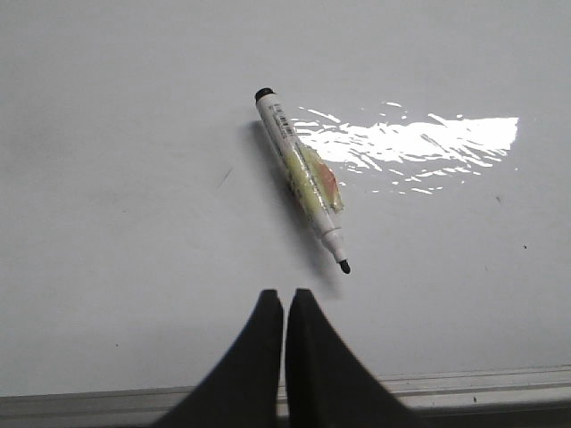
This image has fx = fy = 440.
How far is the uncapped marker seen at [302, 176] laterally from where the fingertips are? Answer in a sentence. Centering the tool tip on the uncapped marker seen at [302, 176] calls for a sideways translation of 1.2 cm right.
What's the distance from my viewpoint to the uncapped marker seen at [302, 176]? Answer in a sentence. The uncapped marker seen at [302, 176] sits 26.3 cm from the camera.
Lateral shift needed to align the end effector with the board seen at [135, 223]? Answer in a sentence. The side offset from the fingertips to the board seen at [135, 223] works out to 9.1 cm left.
Measured only along the gripper's pointing direction, how far away from the fingertips is the board seen at [135, 223]? Answer in a sentence. Looking down the gripper's axis, the fingertips are behind the board seen at [135, 223] by 15.4 cm.
